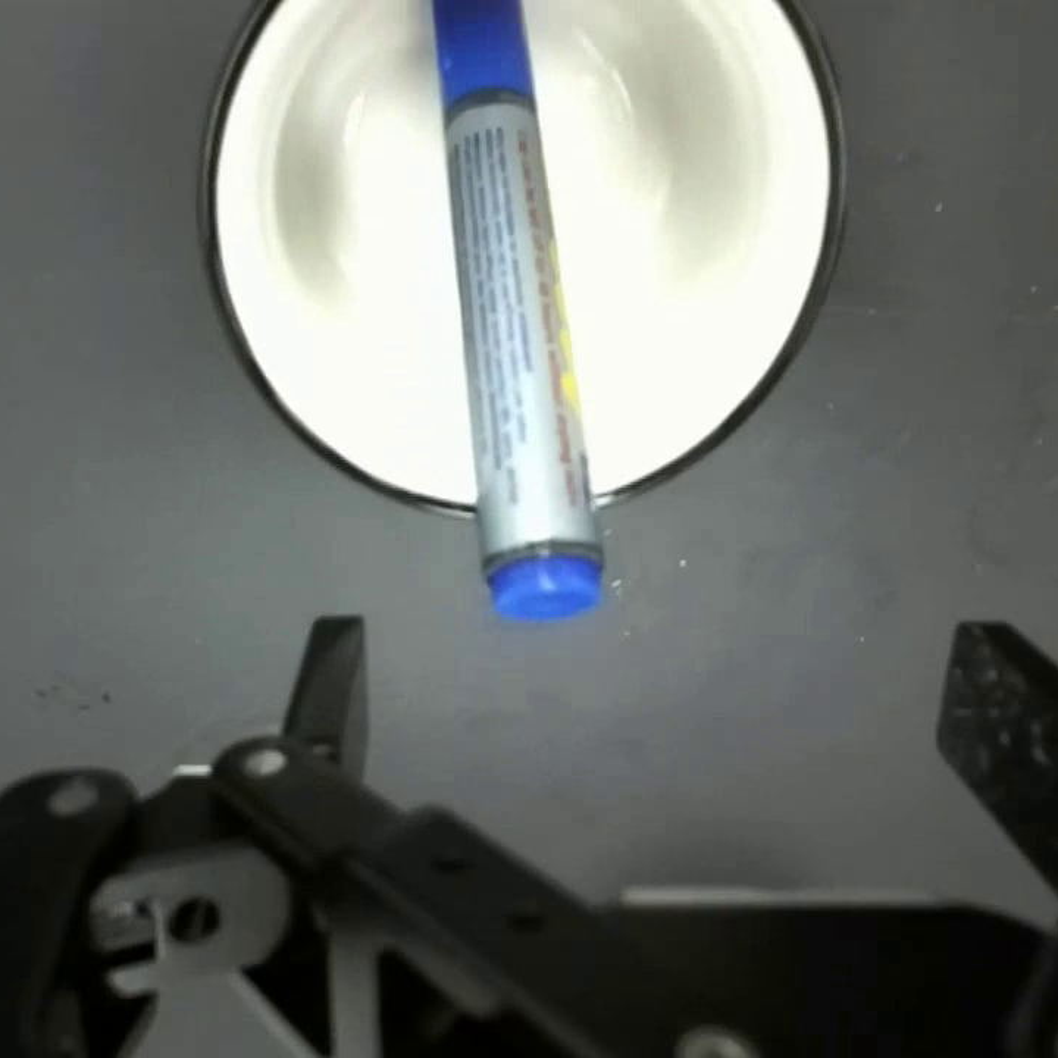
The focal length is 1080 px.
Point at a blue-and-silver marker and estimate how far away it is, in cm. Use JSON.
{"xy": [542, 553], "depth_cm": 16.7}
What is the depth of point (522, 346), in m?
0.173
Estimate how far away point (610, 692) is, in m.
0.308
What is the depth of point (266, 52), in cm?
15.1
